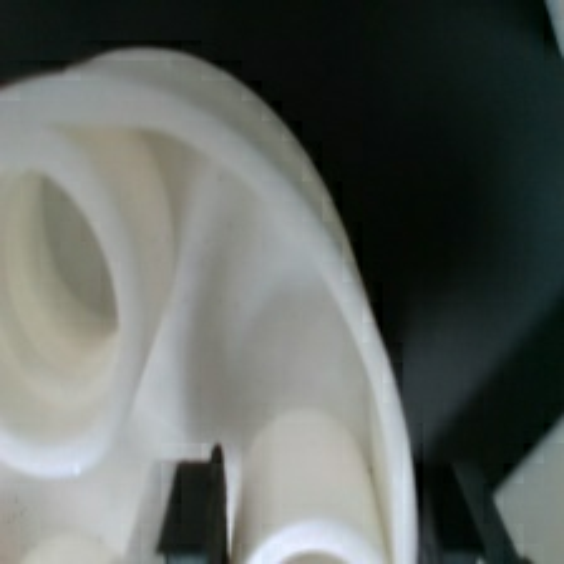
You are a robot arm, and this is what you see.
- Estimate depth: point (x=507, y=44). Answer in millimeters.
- 84 mm
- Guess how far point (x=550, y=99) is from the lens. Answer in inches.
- 3.4 in
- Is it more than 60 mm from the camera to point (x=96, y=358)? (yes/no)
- yes
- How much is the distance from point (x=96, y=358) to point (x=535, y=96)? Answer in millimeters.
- 97 mm
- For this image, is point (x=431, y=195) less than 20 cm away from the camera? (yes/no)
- yes
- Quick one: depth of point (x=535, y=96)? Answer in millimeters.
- 86 mm
